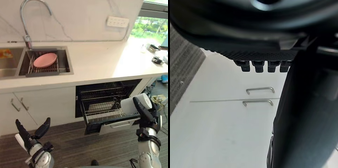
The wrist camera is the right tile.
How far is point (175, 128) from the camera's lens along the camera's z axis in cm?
57.3

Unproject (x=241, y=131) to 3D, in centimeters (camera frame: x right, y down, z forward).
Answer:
(-4.8, 18.4, 40.6)

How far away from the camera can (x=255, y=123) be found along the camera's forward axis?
1.309ft

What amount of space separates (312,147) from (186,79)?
2.815 ft

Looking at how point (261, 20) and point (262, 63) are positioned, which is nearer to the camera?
point (261, 20)

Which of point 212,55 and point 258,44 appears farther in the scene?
point 212,55

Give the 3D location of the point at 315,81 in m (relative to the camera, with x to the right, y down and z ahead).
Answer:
(0.027, -0.001, 0.044)

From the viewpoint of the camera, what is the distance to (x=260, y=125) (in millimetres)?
388

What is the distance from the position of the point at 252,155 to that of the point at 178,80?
2.133 ft

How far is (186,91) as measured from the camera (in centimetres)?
72.9

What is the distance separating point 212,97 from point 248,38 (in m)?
0.595

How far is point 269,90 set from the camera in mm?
455

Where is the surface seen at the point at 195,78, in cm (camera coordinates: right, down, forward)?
(-40.4, -3.9, 78.1)

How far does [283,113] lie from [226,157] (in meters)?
0.418

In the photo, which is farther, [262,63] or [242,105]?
[242,105]

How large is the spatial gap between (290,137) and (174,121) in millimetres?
737

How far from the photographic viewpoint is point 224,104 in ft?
1.733

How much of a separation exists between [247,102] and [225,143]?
178mm

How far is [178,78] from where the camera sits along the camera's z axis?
717 millimetres

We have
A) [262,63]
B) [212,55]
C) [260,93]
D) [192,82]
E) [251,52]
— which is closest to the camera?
[251,52]

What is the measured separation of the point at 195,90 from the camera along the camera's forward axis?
692mm

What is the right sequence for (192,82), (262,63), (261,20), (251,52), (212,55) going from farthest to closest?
(212,55)
(192,82)
(262,63)
(251,52)
(261,20)

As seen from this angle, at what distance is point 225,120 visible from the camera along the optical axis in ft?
1.539
